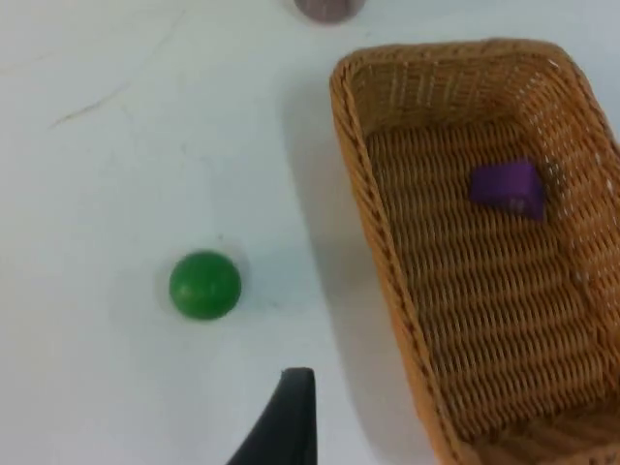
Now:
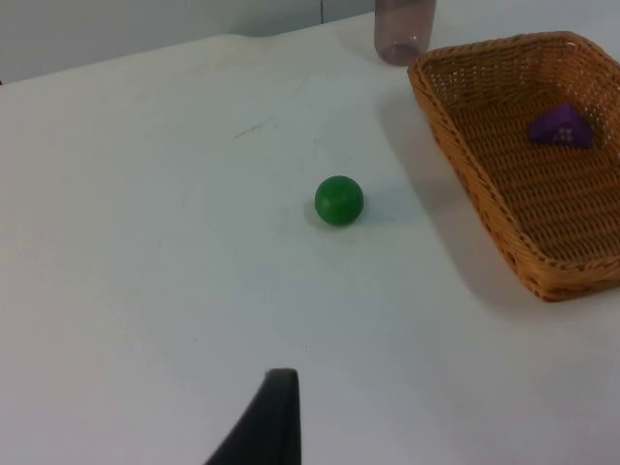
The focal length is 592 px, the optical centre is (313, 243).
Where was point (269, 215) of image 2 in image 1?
[101, 284]
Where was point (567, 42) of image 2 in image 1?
[549, 60]
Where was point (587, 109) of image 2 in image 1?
[548, 161]
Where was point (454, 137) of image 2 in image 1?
[378, 224]
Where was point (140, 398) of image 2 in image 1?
out of view
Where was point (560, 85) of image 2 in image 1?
[523, 112]
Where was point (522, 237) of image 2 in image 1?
[440, 428]
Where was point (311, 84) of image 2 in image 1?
[193, 36]
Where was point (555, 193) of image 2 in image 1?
[486, 291]
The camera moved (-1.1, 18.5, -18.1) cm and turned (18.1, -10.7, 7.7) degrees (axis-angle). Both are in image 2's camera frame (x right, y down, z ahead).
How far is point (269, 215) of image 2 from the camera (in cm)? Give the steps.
Same point in image 1: (101, 284)
Lens distortion: small
With the camera's turn undone = (101, 284) rotated by (-18.1, 10.7, -7.7) degrees = (228, 498)
Disparity in y = 498 − 215 = 283 px
Pixels from centre = 498 − 243 = 255 px
Depth = (focal length × move down − pixels from centre × move ahead) ÷ disparity = (592 × 18.5 − 255 × (-18.1)) ÷ 283 = (10952 − (-4615.5)) ÷ 283 = 15567.5 ÷ 283 = 55.0 cm
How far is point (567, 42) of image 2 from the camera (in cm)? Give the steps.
Same point in image 1: (549, 60)
Lens distortion: small
With the camera's turn undone = (549, 60) rotated by (-18.1, 10.7, -7.7) degrees = (655, 207)
Disparity in y = 207 − 42 = 165 px
Pixels from centre = 207 − 243 = -36 px
Depth = (focal length × move down − pixels from centre × move ahead) ÷ disparity = (592 × 18.5 − (-36) × (-18.1)) ÷ 165 = (10952 − 651.6) ÷ 165 = 10300.4 ÷ 165 = 62.4 cm
